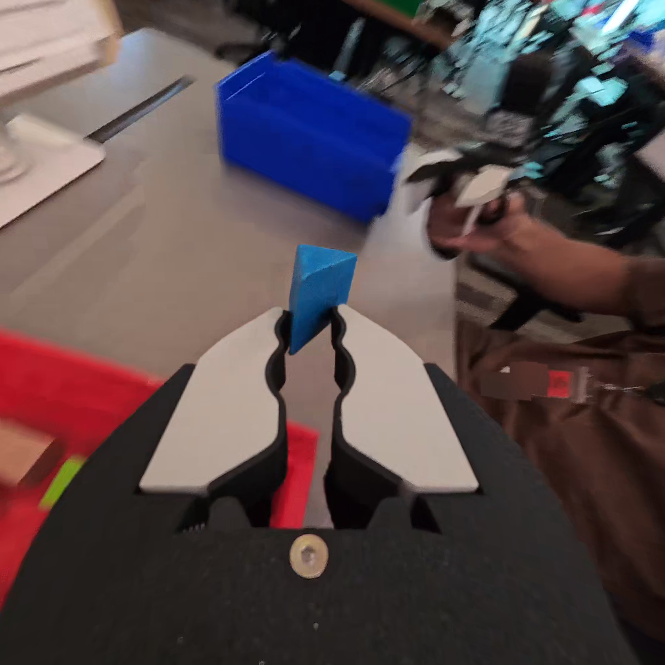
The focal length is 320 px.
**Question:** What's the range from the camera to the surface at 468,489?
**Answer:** 6.4 centimetres

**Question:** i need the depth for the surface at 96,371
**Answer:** 19.7 centimetres

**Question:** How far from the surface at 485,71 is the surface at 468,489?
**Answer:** 579.6 centimetres

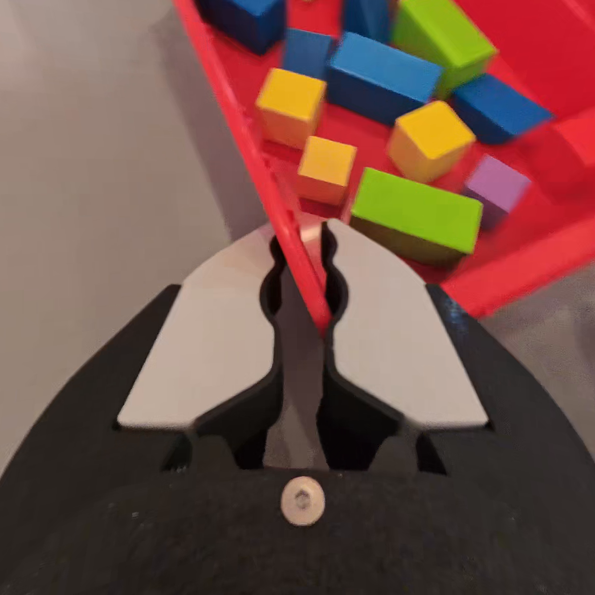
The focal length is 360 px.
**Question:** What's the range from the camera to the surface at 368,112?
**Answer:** 20.8 centimetres

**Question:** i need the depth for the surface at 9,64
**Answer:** 22.4 centimetres

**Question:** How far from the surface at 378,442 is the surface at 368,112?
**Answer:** 19.9 centimetres

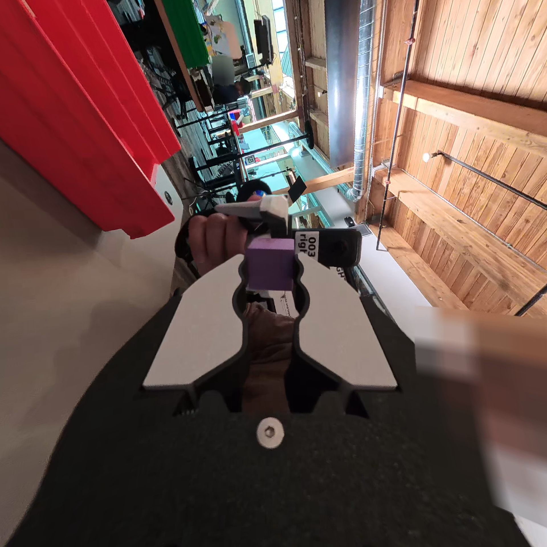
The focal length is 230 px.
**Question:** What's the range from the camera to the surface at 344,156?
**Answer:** 439.8 centimetres

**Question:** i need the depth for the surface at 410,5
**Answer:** 281.9 centimetres

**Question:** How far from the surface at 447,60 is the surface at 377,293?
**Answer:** 315.7 centimetres

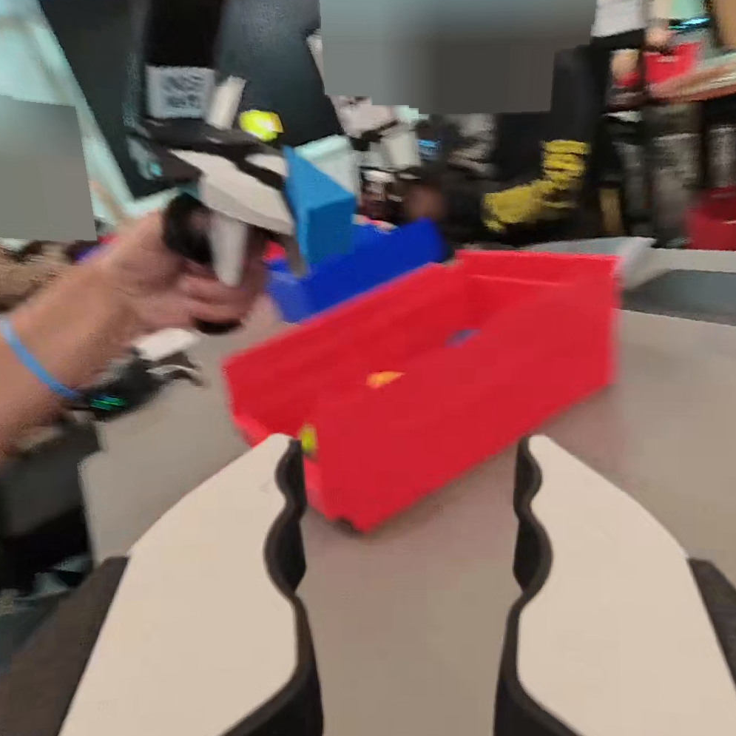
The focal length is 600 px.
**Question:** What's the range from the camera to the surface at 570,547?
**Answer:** 8.7 centimetres

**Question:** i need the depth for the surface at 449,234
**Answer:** 133.8 centimetres

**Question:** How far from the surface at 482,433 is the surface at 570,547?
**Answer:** 36.6 centimetres

